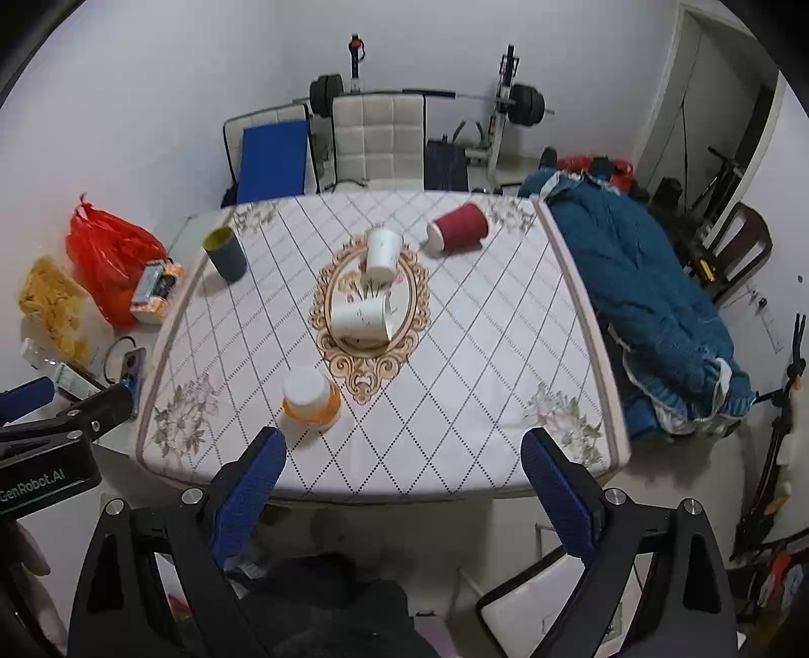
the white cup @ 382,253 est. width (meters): 0.058
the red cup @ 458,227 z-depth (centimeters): 57.7
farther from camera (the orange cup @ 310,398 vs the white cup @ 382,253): white cup
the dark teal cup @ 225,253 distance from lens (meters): 0.516
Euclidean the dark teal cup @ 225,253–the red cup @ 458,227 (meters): 0.459
